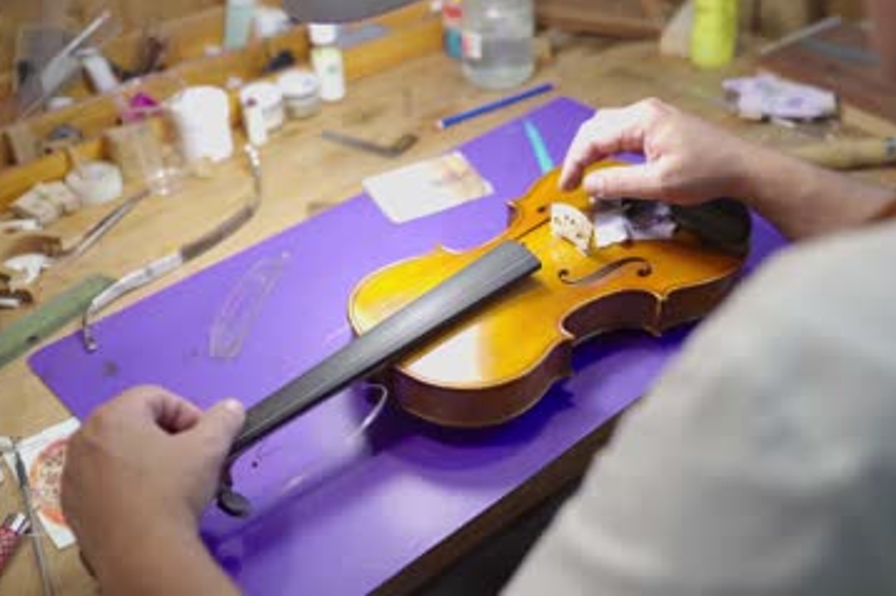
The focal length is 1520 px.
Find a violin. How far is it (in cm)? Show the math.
Pixel: (507, 312)
Endpoints: (233, 442), (747, 223)
Span in pixels = sqrt((747 - 233)^2 + (442 - 223)^2) = 559 px
True span ≈ 47.0 cm
Depth = focal length * true span / span in pixels = 1520 * 47.0 / 559 = 127.8 cm
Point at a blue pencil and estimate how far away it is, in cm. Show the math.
Pixel: (492, 105)
Endpoints: (438, 125), (552, 86)
Span in pixels = sqrt((552 - 438)^2 + (125 - 86)^2) = 120 px
True span ≈ 13.4 cm
Depth = focal length * true span / span in pixels = 1520 * 13.4 / 120 = 169.7 cm
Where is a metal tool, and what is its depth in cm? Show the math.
Pixel: (173, 258)
Endpoints: (81, 332), (260, 185)
Span in pixels = sqrt((260 - 81)^2 + (332 - 185)^2) = 232 px
True span ≈ 21.8 cm
Depth = focal length * true span / span in pixels = 1520 * 21.8 / 232 = 142.8 cm
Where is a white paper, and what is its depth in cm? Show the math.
Pixel: (48, 477)
Endpoints: (46, 430), (58, 547)
Span in pixels = sqrt((58 - 46)^2 + (547 - 430)^2) = 118 px
True span ≈ 9.7 cm
Depth = focal length * true span / span in pixels = 1520 * 9.7 / 118 = 124.9 cm
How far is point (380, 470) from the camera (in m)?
1.22
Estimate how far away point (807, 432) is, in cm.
80.4
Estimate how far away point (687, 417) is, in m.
0.83
